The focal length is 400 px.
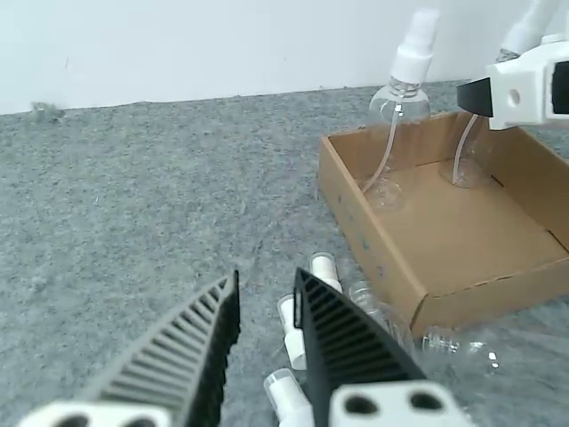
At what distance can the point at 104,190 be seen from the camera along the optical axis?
13.07 inches

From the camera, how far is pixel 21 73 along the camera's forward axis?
429mm

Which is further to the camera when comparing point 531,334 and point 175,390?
point 531,334

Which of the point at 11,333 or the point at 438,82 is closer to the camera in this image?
the point at 11,333

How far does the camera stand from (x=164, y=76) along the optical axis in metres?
0.45

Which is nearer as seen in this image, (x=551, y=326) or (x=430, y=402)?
(x=430, y=402)

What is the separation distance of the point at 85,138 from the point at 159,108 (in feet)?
0.25

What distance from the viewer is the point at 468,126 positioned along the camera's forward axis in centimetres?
32.7

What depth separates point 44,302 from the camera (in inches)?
10.40

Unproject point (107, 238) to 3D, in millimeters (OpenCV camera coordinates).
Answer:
(-130, 16, 296)

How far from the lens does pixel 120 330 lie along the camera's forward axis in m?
0.25

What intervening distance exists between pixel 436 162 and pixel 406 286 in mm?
173

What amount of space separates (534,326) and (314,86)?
1.109 feet

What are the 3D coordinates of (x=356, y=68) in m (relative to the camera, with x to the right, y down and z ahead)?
(0.083, -0.171, 0.463)

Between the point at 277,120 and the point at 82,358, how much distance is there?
0.869 feet

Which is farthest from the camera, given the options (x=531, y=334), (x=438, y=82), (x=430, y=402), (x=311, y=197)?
(x=438, y=82)

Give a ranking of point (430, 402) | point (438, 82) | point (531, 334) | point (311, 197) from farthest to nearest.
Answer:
point (438, 82)
point (311, 197)
point (531, 334)
point (430, 402)

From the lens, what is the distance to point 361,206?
26.0 centimetres

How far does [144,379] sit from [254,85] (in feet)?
1.39

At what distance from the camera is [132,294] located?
26.5 centimetres

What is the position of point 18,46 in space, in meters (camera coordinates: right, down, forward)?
(-0.273, -0.175, 0.411)

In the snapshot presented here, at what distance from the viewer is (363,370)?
87 mm

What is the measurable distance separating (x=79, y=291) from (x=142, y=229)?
62 mm
